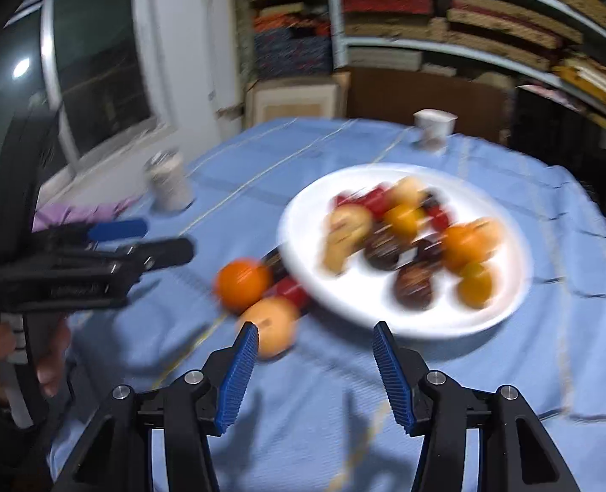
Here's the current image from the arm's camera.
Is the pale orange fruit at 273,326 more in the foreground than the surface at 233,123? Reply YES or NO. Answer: YES
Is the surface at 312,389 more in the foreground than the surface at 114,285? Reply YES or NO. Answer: NO
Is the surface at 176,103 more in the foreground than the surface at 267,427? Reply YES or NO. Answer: NO
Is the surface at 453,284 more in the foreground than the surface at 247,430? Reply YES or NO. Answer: NO
